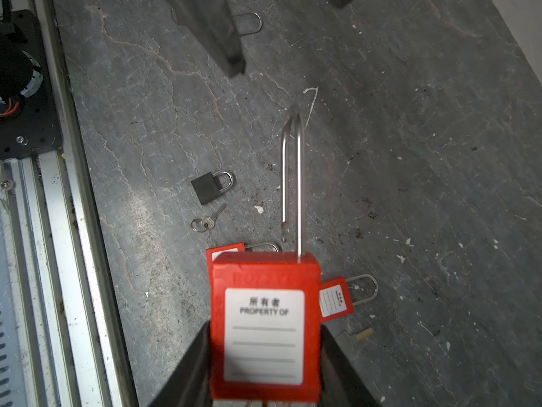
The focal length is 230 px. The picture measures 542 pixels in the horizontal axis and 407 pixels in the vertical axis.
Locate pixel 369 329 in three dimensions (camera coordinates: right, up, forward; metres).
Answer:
(0.121, -0.145, 0.286)

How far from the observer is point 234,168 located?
30.7 centimetres

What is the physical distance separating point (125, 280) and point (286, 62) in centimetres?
35.4

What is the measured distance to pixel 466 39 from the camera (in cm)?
39.3

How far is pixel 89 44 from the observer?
31.8 cm

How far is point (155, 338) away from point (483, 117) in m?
0.55

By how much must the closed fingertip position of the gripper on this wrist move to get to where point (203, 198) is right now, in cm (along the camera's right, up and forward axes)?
(-8.2, 5.6, 18.9)

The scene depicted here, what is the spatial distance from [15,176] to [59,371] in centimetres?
22.1

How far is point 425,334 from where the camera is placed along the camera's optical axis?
0.29 m

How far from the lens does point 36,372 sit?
0.24 metres

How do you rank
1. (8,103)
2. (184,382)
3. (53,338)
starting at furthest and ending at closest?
(8,103), (53,338), (184,382)

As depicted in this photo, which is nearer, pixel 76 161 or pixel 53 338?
pixel 53 338

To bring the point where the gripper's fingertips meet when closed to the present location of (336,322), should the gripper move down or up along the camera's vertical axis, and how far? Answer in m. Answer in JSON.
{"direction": "down", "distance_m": 0.087}

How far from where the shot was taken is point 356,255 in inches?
11.95

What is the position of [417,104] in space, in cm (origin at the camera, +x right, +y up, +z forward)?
(22.4, 14.2, 35.8)

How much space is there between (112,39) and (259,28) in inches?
8.39

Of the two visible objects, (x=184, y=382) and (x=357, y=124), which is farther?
(x=357, y=124)

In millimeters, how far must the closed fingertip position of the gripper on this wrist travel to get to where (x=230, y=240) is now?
200

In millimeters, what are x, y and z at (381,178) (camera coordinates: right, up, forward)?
(156, 33, 328)

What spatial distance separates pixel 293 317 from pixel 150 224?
0.26 meters

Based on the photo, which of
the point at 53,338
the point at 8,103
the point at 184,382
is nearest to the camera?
the point at 184,382

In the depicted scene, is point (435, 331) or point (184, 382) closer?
point (184, 382)

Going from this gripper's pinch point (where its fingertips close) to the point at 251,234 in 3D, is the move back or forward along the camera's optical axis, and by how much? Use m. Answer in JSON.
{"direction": "forward", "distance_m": 0.198}

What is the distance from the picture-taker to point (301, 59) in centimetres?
35.1

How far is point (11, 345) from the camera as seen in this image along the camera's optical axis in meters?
0.24

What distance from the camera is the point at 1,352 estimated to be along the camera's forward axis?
0.24 m

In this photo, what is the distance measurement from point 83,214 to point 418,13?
58.3 cm
